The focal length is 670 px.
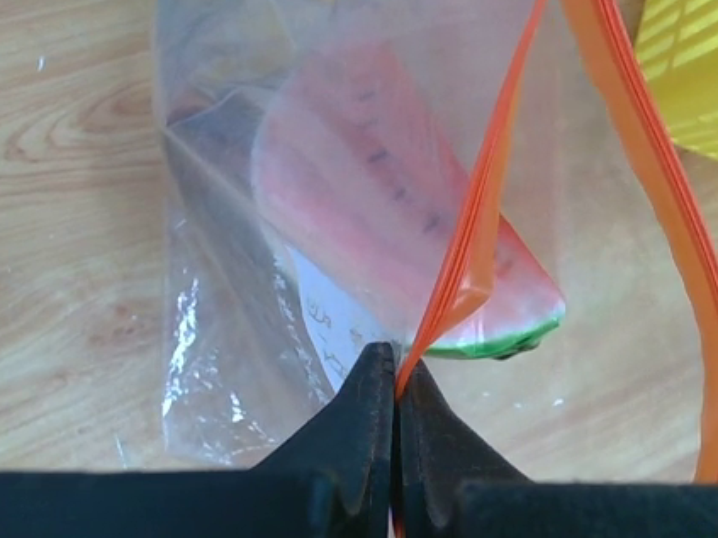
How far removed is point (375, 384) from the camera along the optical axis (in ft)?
0.387

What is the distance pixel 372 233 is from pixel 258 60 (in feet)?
0.511

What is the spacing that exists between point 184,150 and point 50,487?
0.311 metres

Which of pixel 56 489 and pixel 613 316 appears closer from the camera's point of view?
pixel 56 489

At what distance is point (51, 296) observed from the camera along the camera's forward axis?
0.337 metres

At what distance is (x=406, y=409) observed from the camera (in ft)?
0.345

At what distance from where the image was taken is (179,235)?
347 mm

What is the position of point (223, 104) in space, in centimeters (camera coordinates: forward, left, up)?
(33.4, 6.7, 8.1)

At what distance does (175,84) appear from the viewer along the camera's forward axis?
339mm

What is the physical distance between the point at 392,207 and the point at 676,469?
0.287 metres

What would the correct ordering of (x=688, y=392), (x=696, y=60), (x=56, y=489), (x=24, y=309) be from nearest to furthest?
(x=56, y=489), (x=696, y=60), (x=24, y=309), (x=688, y=392)

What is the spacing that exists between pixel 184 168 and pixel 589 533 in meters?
0.325

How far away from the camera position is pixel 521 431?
38.2 centimetres

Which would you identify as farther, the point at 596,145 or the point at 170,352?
the point at 596,145

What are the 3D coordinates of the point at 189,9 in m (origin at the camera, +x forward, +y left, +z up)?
(0.347, 0.087, 0.133)

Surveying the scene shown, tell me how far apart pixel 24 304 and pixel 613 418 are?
0.333m

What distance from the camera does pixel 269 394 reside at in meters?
0.343

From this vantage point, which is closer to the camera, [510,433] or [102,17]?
[102,17]

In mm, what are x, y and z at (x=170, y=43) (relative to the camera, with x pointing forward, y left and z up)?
(343, 95, 114)

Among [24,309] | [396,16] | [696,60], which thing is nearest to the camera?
[696,60]

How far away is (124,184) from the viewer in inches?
13.55

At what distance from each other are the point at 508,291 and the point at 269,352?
16.3 centimetres

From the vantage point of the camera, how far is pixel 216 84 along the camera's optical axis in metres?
0.339
